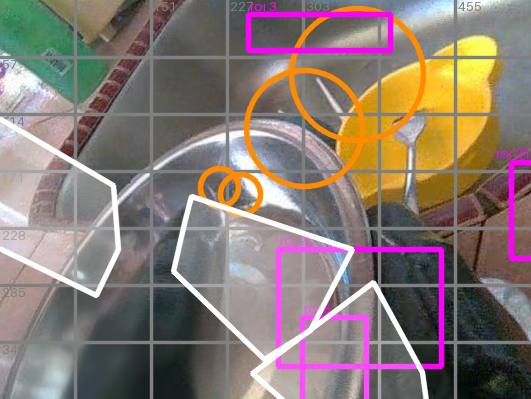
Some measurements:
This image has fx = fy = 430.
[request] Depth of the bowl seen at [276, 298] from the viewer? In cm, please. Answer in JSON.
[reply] {"estimate_cm": 14.1}
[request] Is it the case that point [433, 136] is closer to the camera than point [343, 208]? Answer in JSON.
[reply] {"estimate": false}
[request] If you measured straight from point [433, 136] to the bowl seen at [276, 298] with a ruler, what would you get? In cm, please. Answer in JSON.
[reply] {"estimate_cm": 19.3}
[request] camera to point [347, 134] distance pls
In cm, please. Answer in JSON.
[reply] {"estimate_cm": 31.0}
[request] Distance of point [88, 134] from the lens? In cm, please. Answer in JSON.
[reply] {"estimate_cm": 40.5}
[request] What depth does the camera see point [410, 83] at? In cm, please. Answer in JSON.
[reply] {"estimate_cm": 30.7}
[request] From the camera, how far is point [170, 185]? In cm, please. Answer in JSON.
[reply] {"estimate_cm": 17.8}
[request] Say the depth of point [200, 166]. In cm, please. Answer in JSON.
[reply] {"estimate_cm": 16.8}
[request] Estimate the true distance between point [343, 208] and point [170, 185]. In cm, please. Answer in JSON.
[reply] {"estimate_cm": 9.8}
